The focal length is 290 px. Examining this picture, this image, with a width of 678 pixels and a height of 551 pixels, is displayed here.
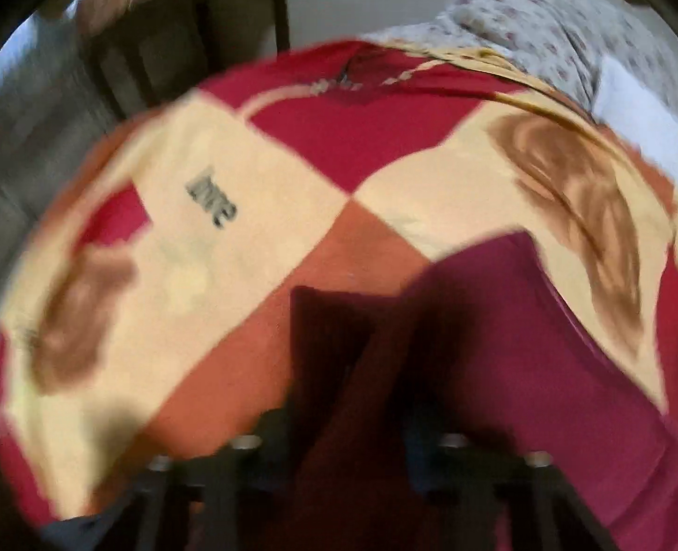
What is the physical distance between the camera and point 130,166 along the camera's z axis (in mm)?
186

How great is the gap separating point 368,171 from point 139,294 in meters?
0.141

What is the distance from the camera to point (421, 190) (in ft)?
0.455

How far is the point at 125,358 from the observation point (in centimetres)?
12.0

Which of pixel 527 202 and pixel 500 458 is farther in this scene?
pixel 527 202

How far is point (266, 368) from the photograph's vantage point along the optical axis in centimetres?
12.2

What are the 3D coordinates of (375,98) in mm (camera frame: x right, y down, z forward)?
(30, -152, 212)

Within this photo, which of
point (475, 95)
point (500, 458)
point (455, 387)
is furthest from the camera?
point (475, 95)

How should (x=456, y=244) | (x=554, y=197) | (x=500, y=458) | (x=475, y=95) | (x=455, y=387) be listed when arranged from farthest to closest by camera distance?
(x=475, y=95)
(x=554, y=197)
(x=456, y=244)
(x=455, y=387)
(x=500, y=458)

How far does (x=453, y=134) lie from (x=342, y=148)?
0.275 ft

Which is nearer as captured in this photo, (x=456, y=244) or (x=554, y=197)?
(x=456, y=244)

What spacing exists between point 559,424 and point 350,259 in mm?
116

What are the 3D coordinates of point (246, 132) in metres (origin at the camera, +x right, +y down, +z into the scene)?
(-0.062, -0.100, 0.174)

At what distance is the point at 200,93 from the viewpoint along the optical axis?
0.679 feet

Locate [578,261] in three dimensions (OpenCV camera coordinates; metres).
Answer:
(0.141, -0.014, 0.127)

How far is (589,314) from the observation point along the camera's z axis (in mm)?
105

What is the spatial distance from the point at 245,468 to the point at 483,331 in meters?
0.093

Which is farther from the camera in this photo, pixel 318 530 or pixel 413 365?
pixel 413 365

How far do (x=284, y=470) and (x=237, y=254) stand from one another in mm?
108

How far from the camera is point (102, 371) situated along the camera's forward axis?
0.116 metres

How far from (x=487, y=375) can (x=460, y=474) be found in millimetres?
43

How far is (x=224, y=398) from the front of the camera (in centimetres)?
11.7

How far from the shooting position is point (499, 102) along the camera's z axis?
0.186 metres
